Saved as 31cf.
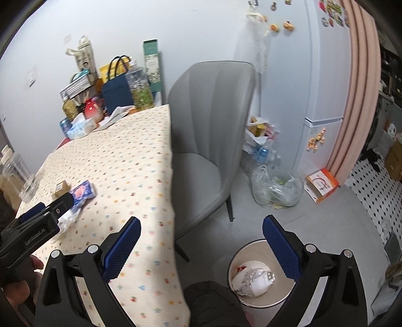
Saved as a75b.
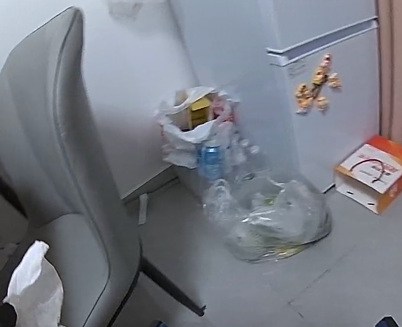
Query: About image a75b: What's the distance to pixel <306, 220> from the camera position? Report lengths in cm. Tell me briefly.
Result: Somewhere near 84.1 centimetres.
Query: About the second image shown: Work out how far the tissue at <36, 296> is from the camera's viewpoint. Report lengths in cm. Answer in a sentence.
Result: The camera is 19.2 centimetres from the tissue at <36, 296>.
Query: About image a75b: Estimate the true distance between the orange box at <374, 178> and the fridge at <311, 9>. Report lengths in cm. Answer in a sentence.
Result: I get 59.0 centimetres.
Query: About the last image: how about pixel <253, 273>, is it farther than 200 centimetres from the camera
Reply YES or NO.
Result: NO.
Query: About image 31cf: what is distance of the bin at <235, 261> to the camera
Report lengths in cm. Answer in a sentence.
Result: Its depth is about 45.2 centimetres.
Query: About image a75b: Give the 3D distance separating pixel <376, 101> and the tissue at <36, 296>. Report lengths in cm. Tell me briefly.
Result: Somewhere around 119.4 centimetres.
